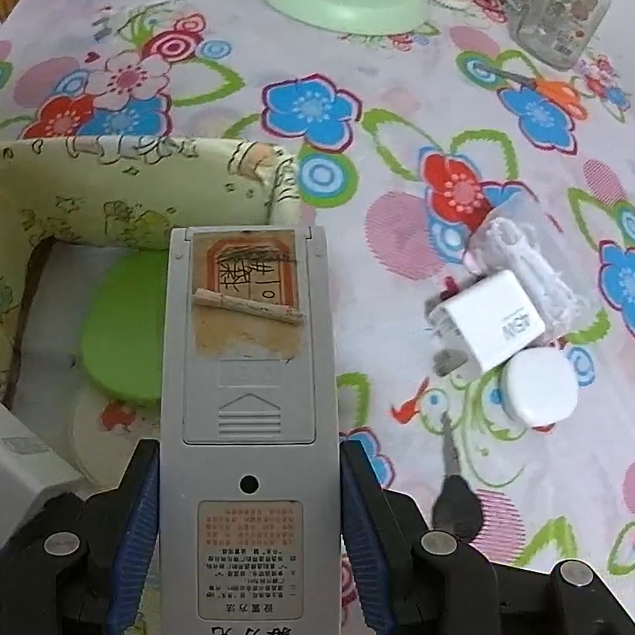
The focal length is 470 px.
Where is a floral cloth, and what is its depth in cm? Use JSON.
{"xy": [413, 133], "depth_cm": 31.8}
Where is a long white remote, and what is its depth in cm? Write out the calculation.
Location: (246, 410)
Edges: (160, 451), (338, 451)
Size in the image = 338 - 160 = 178 px
Physical size: about 4.3 cm
Depth = focal length * physical size / size in the image = 470 * 4.3 / 178 = 11.4 cm
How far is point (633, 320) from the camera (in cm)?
27.2
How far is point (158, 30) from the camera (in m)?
0.358
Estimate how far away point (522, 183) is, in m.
0.308
